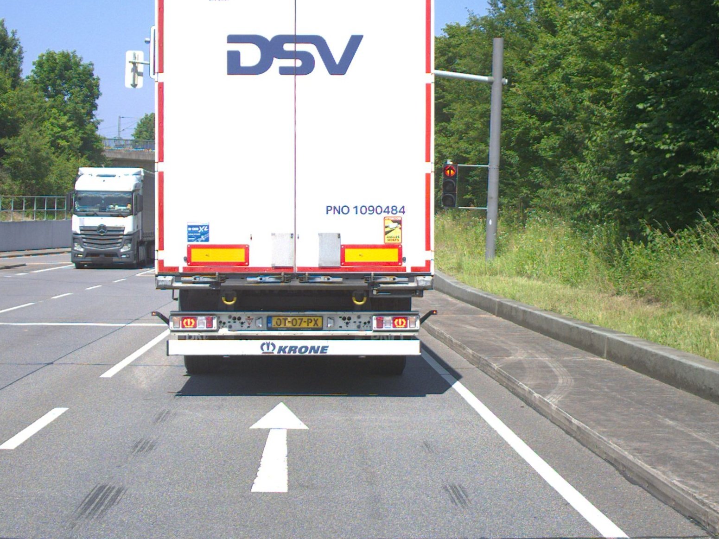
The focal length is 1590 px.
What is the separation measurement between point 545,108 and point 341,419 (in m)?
33.2

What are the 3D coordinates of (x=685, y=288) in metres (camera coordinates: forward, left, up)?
(23.09, -4.72, -0.26)

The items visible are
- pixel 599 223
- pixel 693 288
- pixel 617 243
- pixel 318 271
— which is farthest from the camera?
pixel 599 223

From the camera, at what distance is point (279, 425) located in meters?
13.1

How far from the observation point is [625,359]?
18007 mm

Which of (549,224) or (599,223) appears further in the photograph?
(549,224)

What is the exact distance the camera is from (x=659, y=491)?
9487mm

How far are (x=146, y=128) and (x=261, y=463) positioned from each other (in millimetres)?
4396

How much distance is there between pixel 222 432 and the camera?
12676 mm

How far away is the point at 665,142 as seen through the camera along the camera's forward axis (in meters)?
26.4

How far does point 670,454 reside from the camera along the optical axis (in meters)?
10.6

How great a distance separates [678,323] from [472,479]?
10.9 m

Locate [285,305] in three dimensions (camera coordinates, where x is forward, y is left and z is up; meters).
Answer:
(16.35, 0.77, -0.36)

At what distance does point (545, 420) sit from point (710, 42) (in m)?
15.0

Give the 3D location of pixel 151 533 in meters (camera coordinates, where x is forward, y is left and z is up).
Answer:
(8.28, 1.09, -1.37)

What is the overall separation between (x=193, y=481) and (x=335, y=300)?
7851mm

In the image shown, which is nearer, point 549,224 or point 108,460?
point 108,460

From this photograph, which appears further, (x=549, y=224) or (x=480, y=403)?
(x=549, y=224)

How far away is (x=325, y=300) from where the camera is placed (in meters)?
17.8

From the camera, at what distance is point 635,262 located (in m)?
26.8

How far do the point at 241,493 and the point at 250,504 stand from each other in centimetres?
35

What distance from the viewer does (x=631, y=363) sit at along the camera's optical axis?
17.8 m

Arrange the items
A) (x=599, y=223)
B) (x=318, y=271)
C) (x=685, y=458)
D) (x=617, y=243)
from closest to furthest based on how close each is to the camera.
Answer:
(x=685, y=458)
(x=318, y=271)
(x=617, y=243)
(x=599, y=223)
